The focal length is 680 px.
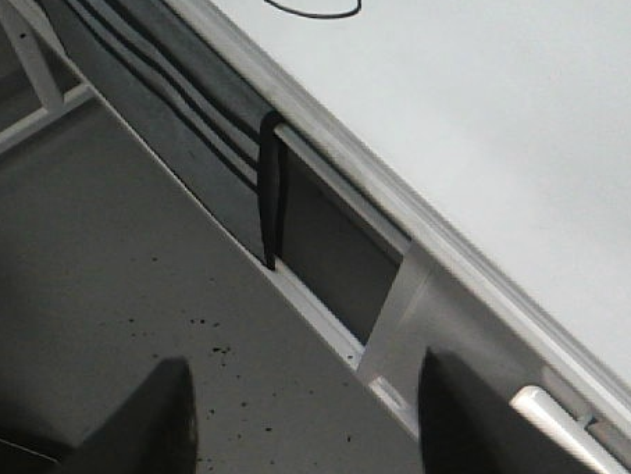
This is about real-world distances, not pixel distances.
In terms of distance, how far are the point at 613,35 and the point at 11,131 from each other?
115.0 centimetres

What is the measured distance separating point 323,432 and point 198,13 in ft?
2.717

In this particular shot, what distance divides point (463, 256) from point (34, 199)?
42.33 inches

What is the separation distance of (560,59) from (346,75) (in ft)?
0.355

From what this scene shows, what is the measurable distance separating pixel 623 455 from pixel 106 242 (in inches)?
38.23

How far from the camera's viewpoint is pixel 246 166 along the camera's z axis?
566 mm

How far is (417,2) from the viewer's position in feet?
1.020

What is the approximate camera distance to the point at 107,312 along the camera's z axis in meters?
1.155

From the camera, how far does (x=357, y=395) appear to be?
1.117m

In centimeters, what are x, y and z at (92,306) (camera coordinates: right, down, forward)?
(-37.8, 11.7, 115.9)

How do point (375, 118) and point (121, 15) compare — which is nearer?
point (375, 118)

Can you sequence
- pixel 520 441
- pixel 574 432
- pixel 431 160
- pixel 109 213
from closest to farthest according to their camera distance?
pixel 520 441
pixel 431 160
pixel 574 432
pixel 109 213

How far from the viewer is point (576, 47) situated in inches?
10.81

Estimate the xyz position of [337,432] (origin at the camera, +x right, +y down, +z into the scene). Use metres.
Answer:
(0.034, 0.310, 1.091)

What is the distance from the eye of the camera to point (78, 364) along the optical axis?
111.6 centimetres

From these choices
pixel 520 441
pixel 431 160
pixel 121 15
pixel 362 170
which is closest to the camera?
pixel 520 441

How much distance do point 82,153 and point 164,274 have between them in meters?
0.297

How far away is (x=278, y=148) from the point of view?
1.710 feet

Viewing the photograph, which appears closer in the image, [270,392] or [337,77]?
[337,77]

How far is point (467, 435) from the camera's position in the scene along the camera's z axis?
0.090m

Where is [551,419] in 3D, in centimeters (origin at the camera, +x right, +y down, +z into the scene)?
(15.0, 11.6, 44.0)

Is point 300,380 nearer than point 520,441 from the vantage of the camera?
No

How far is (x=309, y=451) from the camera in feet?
3.532
